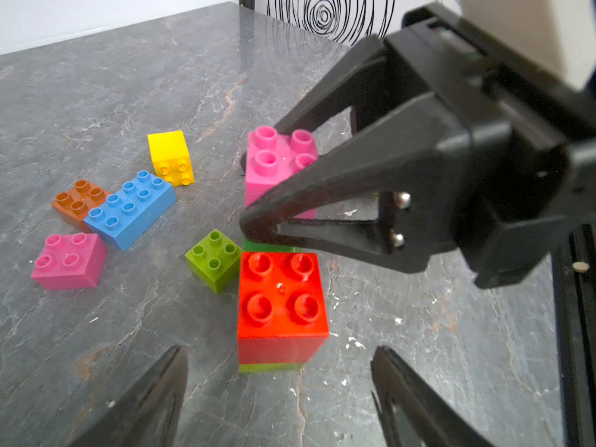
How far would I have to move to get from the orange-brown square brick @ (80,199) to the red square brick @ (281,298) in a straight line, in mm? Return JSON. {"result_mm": 200}
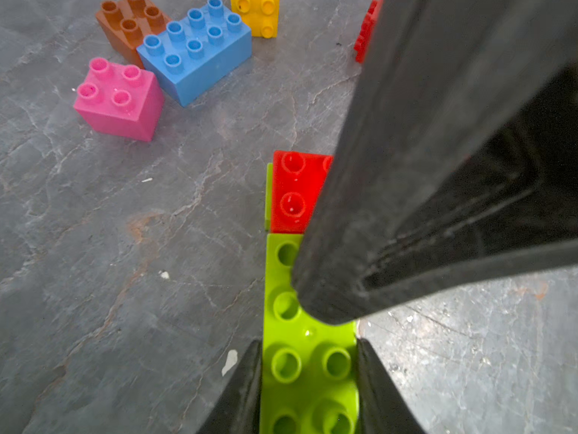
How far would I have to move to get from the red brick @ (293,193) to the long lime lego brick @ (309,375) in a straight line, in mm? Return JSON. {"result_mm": 58}
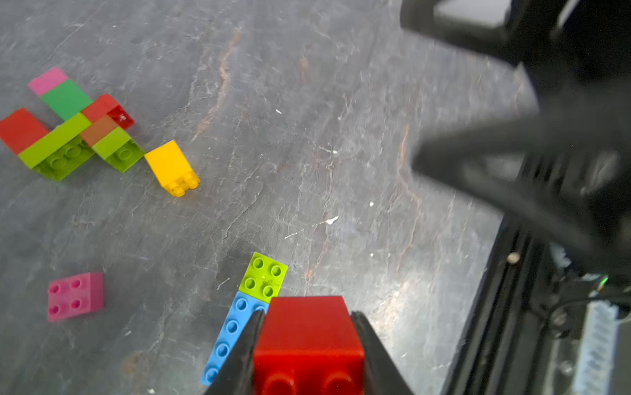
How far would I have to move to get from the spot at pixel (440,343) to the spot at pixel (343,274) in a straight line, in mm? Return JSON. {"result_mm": 126}
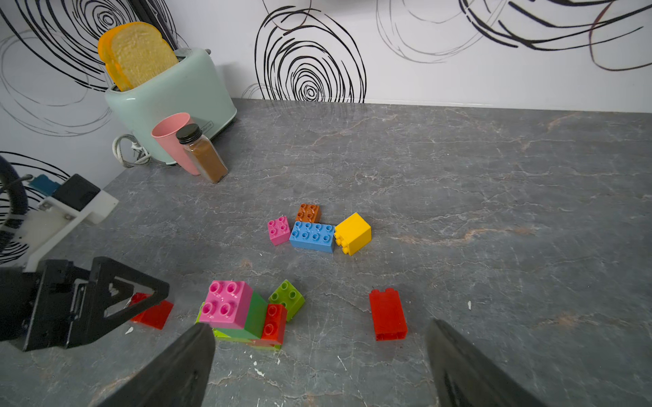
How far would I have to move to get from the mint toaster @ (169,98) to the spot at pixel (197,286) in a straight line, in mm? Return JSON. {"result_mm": 360}
